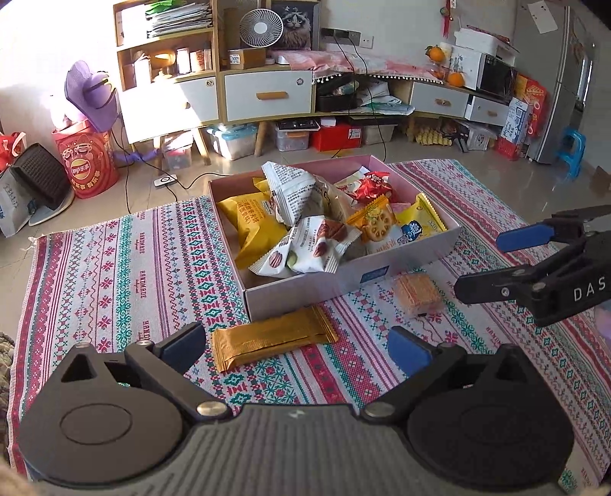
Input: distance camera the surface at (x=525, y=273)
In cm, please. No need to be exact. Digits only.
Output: 11
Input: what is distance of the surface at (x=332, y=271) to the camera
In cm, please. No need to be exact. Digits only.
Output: 21
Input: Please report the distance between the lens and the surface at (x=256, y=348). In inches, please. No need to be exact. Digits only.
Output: 9
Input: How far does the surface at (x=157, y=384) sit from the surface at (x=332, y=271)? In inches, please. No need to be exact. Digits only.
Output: 6
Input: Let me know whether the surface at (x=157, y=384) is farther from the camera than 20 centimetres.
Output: No
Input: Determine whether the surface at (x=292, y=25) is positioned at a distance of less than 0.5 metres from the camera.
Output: No
